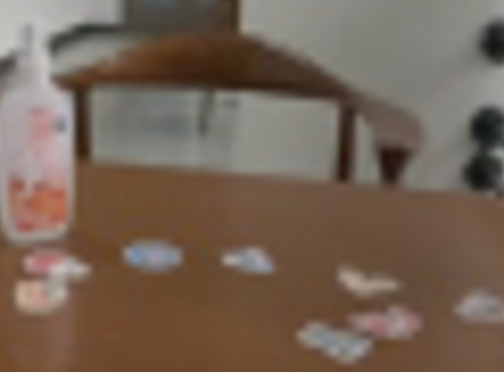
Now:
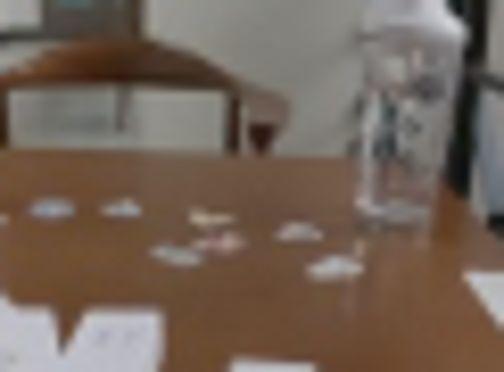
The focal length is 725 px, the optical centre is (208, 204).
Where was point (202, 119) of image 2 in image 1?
[311, 134]
